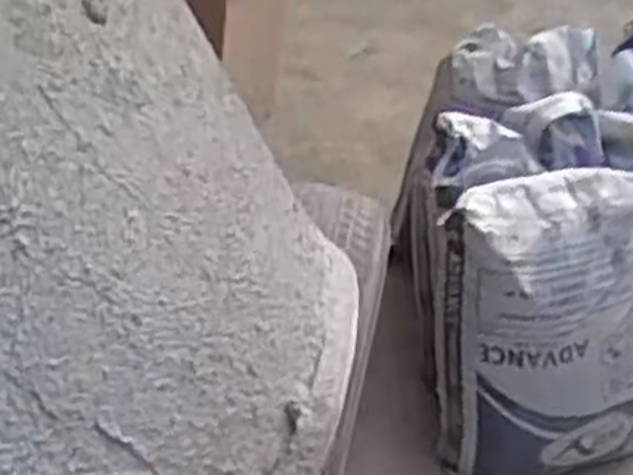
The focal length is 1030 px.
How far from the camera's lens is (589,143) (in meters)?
1.86

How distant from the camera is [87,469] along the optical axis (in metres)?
0.54

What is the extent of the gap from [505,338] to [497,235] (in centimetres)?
16.3

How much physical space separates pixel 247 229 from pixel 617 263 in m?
1.14

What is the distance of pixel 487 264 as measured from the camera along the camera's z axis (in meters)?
1.62

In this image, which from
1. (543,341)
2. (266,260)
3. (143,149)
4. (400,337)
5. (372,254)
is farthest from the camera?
(400,337)

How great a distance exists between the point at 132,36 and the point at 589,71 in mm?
1601

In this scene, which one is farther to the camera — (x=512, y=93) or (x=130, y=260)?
(x=512, y=93)

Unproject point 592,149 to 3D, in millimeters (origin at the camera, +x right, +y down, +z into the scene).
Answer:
(495, -157, 1862)

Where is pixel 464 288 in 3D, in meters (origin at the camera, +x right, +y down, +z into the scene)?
(0.233, 0.080, 1.635)

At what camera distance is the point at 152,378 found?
572 mm

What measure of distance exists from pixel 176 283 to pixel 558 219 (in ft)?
3.80

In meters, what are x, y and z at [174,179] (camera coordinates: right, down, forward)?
(-0.083, -0.034, 0.607)

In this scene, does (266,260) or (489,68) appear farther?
(489,68)

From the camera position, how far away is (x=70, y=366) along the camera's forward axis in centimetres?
53.2

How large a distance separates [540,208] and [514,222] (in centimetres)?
5.4

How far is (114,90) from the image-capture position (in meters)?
0.58

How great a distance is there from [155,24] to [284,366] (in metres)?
0.23

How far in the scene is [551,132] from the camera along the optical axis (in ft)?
6.05

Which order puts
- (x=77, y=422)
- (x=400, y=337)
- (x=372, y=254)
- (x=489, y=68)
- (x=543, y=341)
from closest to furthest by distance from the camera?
(x=77, y=422) < (x=372, y=254) < (x=543, y=341) < (x=400, y=337) < (x=489, y=68)

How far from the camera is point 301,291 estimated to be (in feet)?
2.32

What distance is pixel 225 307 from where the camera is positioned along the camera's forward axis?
62.1 centimetres

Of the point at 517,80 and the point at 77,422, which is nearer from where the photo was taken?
the point at 77,422
